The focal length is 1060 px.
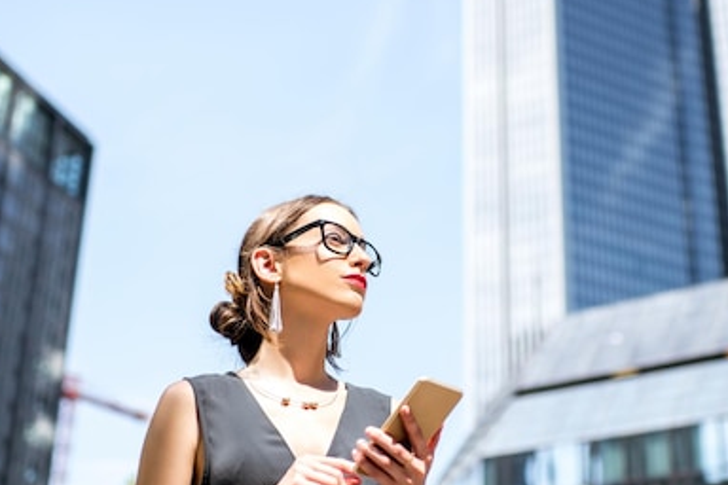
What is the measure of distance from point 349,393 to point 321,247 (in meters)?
0.42

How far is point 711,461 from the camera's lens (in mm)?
36115

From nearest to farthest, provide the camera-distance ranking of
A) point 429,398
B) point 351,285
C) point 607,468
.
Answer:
point 429,398
point 351,285
point 607,468

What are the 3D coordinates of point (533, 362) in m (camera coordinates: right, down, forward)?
(7.48, 5.31, 46.36)

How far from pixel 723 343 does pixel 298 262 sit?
40.5m

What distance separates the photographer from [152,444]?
2648 millimetres

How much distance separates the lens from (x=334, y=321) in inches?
120

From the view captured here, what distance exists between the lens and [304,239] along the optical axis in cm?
300

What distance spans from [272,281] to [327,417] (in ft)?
1.41

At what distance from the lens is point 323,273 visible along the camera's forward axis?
2.93 m

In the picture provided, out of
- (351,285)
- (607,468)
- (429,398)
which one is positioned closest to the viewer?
(429,398)

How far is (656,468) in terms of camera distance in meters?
37.2

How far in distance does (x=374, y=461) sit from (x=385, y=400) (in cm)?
59

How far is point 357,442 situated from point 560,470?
38057mm

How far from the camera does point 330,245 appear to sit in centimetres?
296

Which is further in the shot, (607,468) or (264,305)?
(607,468)

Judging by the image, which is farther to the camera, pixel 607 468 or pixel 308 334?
pixel 607 468

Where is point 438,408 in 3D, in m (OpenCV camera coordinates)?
(0.18, 0.39, 2.47)

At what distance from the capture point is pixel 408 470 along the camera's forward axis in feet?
8.13

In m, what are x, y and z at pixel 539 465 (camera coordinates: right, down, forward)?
(6.64, 8.44, 39.69)

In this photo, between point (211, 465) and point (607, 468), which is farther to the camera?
point (607, 468)

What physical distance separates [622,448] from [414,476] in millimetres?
37381

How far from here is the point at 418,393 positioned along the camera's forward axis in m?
2.43
